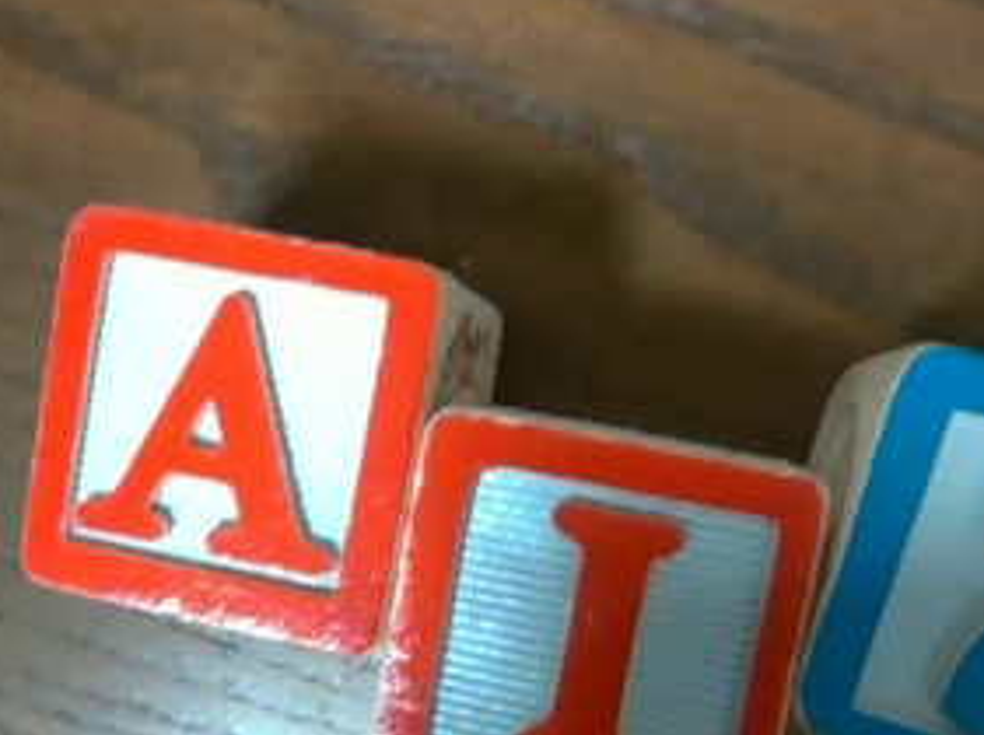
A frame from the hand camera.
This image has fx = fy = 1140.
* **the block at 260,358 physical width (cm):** 2.9
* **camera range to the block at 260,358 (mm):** 85
